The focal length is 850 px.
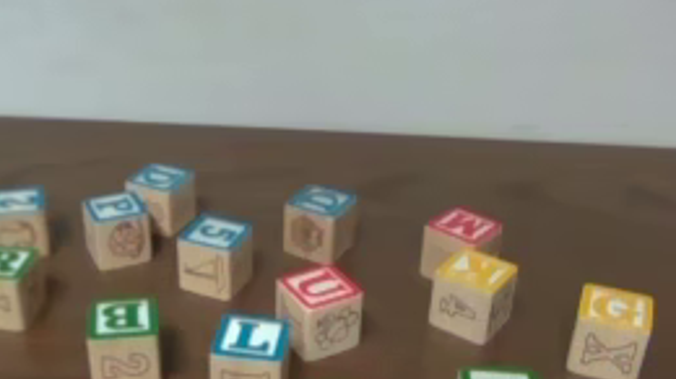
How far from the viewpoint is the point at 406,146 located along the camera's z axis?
24.05 inches

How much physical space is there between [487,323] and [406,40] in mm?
259

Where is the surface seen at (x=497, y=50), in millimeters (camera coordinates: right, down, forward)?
(107, -94, 603)

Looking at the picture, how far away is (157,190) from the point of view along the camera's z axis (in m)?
0.468

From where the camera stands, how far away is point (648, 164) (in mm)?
602

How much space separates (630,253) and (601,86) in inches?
6.35

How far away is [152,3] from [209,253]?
247 mm

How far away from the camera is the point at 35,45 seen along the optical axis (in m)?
0.608

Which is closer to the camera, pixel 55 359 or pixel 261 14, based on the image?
pixel 55 359

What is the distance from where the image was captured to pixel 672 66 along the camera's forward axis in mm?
606

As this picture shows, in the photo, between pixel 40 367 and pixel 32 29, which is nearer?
pixel 40 367

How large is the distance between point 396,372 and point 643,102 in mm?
328

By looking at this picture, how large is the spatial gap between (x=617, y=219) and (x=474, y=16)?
167 mm

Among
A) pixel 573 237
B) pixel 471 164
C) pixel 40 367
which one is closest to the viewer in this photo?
pixel 40 367

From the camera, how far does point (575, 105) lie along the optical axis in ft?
2.031

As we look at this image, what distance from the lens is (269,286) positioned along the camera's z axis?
17.34 inches

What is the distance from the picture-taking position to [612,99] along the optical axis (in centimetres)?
61.8

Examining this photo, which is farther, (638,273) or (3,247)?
(638,273)

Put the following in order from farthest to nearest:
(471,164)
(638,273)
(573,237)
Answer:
(471,164) → (573,237) → (638,273)

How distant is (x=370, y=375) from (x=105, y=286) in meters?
0.149

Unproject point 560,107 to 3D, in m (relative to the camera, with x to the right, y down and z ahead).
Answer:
(0.153, -0.056, 0.620)

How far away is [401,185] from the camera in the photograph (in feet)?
1.822

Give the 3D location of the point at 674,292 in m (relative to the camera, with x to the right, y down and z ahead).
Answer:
(0.173, 0.054, 0.459)
